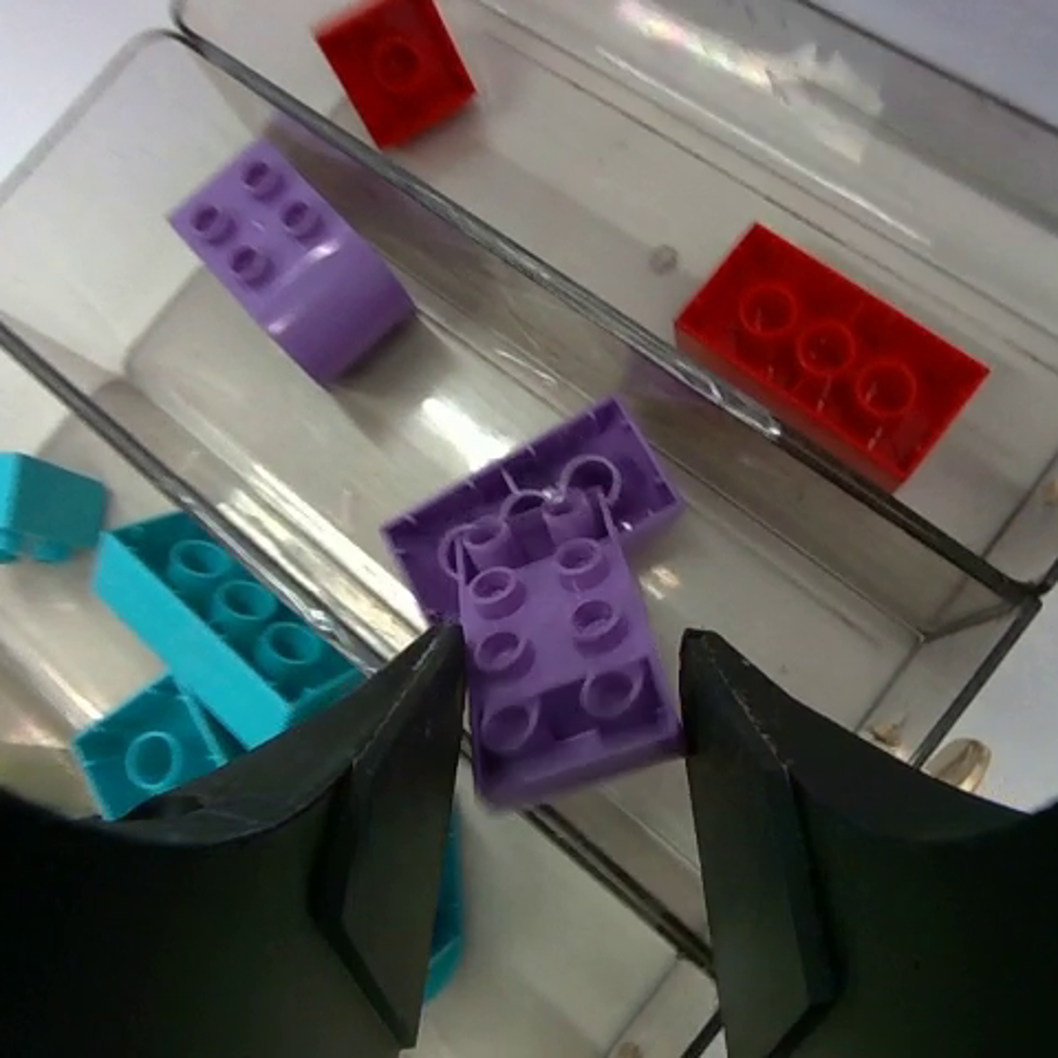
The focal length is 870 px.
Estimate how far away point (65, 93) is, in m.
0.276
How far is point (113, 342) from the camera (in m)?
0.247
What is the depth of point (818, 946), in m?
0.066
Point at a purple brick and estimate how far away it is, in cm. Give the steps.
Location: (309, 281)
Edge pixels: (212, 176), (374, 347)
Apparent span = √((374 - 212)² + (347 - 176)²) = 236 px
Real span ≈ 5.6 cm
Depth = focal length × real span / apparent span = 870 × 5.6 / 236 = 20.6 cm
